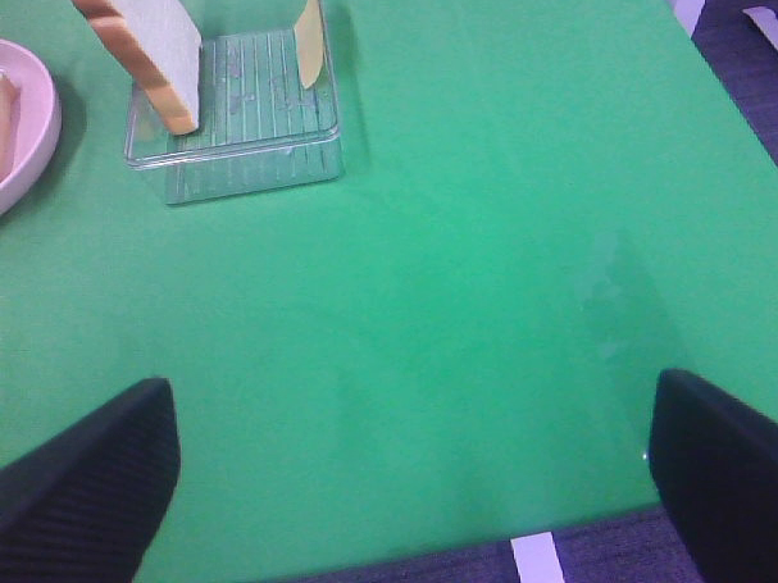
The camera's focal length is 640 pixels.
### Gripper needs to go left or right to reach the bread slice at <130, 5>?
left

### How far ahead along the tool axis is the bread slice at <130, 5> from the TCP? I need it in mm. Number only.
321

